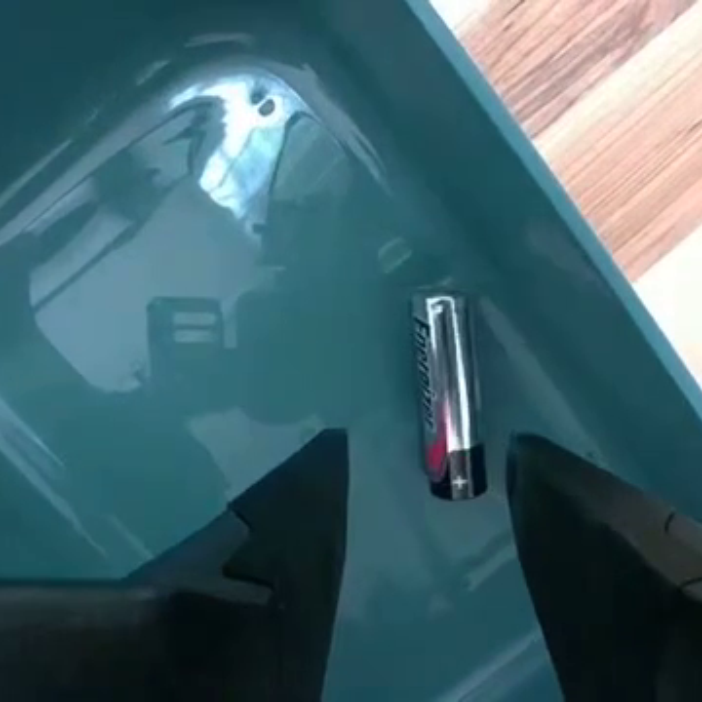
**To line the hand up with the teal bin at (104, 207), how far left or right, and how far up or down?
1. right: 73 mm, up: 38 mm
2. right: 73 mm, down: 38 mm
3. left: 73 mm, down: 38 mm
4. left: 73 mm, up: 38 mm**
4. left: 73 mm, up: 38 mm

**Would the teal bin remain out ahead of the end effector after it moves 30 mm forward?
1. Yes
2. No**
1. Yes

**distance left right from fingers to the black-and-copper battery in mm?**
right: 8 mm

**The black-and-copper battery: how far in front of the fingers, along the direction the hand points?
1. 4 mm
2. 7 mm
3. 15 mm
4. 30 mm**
4. 30 mm

